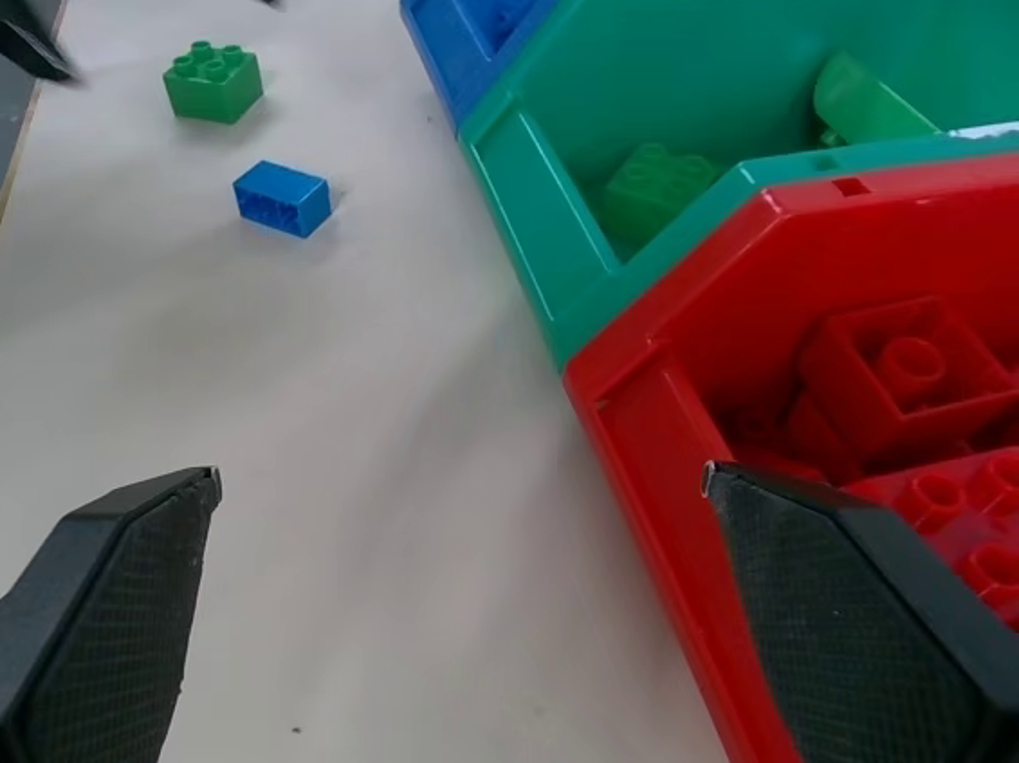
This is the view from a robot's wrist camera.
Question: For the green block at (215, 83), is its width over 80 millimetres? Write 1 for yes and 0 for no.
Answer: 0

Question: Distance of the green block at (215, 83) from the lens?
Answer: It's about 0.31 metres away.

